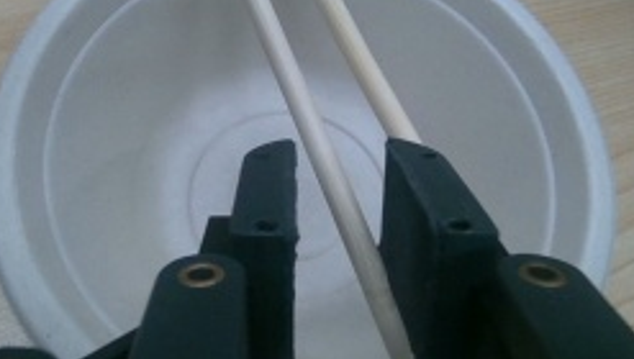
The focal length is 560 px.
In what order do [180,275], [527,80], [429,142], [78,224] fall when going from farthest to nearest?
[429,142] > [527,80] > [78,224] > [180,275]

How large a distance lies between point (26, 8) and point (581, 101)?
16.6cm

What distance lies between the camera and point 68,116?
122 mm

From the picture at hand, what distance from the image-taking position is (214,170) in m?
0.159

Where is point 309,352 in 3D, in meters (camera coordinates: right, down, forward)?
(-0.002, 0.042, 0.137)

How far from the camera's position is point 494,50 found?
14.5cm

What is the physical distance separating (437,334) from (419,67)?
3.79 inches

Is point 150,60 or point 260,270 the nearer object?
point 260,270

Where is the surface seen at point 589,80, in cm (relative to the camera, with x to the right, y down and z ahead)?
(9.5, -3.5, 20.0)

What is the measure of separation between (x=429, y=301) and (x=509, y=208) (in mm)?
71

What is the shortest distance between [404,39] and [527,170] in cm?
4.9

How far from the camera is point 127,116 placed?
14.2cm

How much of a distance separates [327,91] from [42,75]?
3.29 inches

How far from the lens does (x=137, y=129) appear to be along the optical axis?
0.147m

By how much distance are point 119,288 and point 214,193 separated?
0.045 meters

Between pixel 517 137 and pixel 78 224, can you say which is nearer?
pixel 78 224

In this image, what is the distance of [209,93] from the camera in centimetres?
16.4

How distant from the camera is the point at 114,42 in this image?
0.134 meters

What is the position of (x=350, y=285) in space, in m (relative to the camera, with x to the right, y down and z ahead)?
(0.009, 0.029, 0.152)

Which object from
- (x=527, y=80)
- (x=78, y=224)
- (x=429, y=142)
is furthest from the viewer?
(x=429, y=142)

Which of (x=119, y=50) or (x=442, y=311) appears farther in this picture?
(x=119, y=50)

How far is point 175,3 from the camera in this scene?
0.144m

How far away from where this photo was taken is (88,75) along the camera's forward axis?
0.128 m
